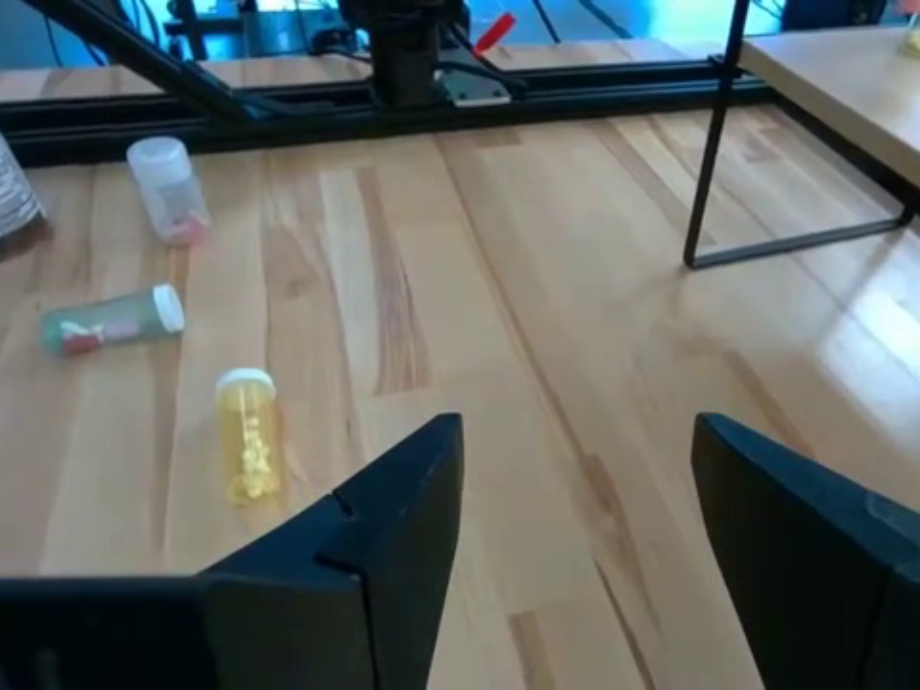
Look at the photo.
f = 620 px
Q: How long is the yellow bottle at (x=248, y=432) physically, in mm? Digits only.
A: 63
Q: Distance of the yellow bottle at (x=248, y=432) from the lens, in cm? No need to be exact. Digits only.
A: 30
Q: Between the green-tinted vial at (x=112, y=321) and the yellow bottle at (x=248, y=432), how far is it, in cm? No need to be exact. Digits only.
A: 11
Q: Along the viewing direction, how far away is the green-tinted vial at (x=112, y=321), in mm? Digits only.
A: 331
